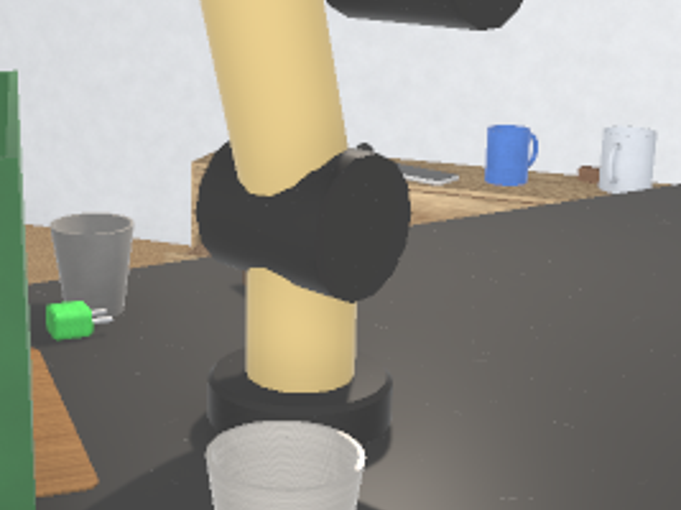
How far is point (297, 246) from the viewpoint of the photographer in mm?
744

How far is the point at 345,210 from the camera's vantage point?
0.750 metres

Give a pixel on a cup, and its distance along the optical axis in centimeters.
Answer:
(93, 258), 99.6 centimeters

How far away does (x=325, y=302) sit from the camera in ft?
2.572

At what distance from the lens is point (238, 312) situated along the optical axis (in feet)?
3.437
